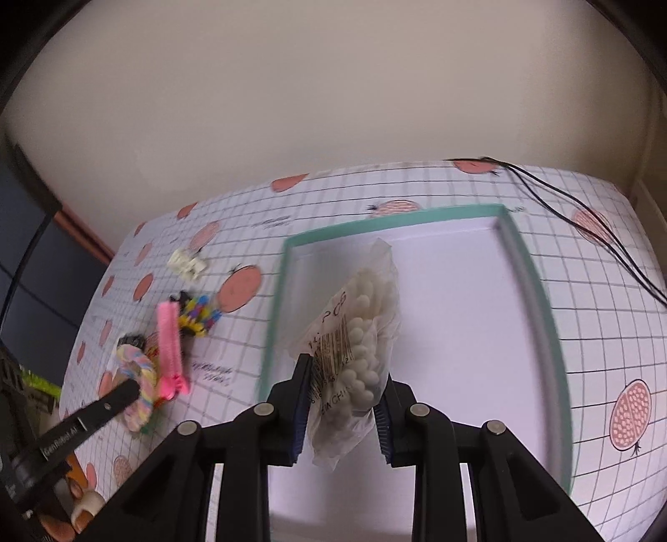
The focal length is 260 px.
Operator: If I'm looking through this camera, how far away is the surface at 518,193 in mm?
Robot: 236
Operator: Depth comparison between the tray seen at 538,291 and the surface at 287,255: which is farther?
Robot: surface at 287,255
Operator: Please compute the straight-line distance between the tray seen at 538,291 and the surface at 156,464. Use mm.
Robot: 240
Operator: Depth to the surface at 171,230, please. Use mm.
Robot: 480
Operator: Do you think the surface at 429,423 or the surface at 465,237 is closer to the camera?
Robot: surface at 429,423
Operator: depth from camera for the surface at 156,464
Use mm.
Robot: 46
